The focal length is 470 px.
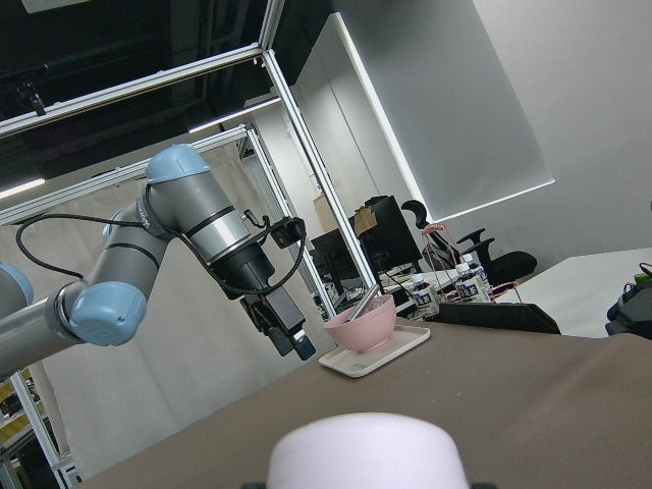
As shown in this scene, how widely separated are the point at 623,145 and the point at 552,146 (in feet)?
1.544

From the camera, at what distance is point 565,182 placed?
2.980 m

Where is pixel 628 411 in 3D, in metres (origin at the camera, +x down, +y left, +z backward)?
(0.178, -0.318, -0.495)

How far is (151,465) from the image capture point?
1.058 m

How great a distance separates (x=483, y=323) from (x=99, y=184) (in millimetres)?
1561

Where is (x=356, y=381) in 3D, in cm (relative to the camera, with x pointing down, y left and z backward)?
(29.3, -6.1, -99.7)

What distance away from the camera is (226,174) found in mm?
1991

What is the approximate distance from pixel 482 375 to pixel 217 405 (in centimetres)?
133.7

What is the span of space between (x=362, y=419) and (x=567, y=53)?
3.070m

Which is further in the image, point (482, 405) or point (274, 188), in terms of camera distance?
point (274, 188)

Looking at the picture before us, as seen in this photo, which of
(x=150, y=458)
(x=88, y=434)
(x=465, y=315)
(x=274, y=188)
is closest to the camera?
(x=465, y=315)

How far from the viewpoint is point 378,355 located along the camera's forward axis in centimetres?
111.2

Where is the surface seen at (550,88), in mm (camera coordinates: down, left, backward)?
(-933, -1344, -2832)

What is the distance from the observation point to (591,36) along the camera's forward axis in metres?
2.487

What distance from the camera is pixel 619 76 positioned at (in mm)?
2434

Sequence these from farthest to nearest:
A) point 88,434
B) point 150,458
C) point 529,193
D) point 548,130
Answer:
point 529,193, point 548,130, point 88,434, point 150,458

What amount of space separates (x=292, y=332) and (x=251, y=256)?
4.22 inches

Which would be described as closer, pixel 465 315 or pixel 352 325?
pixel 465 315

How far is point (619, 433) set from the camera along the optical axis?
0.468 metres

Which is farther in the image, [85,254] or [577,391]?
[85,254]

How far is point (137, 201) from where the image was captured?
59.8 cm

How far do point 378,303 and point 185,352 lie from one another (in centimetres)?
92.8

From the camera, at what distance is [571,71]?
267.1 centimetres
